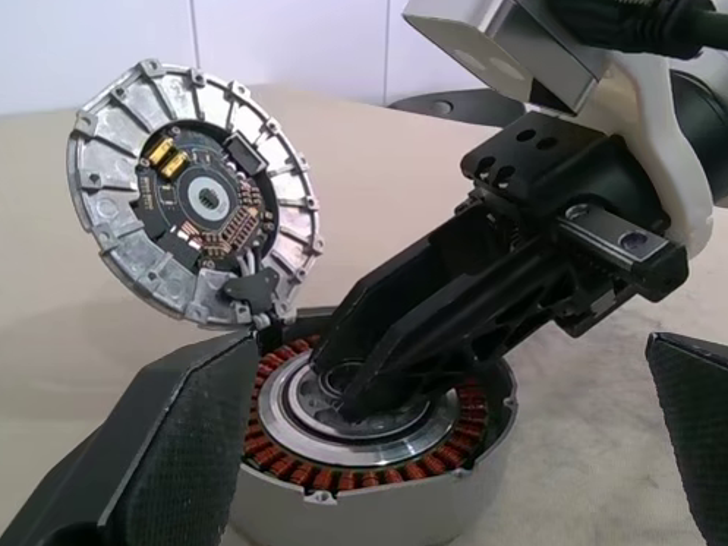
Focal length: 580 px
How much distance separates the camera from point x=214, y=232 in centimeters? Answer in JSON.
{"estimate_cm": 18.8}
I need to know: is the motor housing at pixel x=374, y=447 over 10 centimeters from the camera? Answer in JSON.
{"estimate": true}
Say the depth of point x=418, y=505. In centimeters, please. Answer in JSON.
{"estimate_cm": 13.9}
